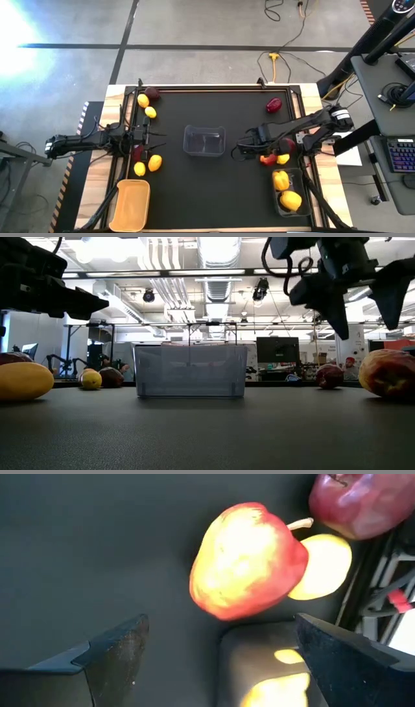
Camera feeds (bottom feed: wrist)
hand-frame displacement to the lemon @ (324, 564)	9.4 cm to the right, 1.2 cm up and 8.8 cm forward.
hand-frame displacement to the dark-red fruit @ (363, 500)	11.4 cm to the right, 6.5 cm up and 8.6 cm forward.
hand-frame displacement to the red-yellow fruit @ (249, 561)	1.8 cm to the right, 2.5 cm up and 4.1 cm forward.
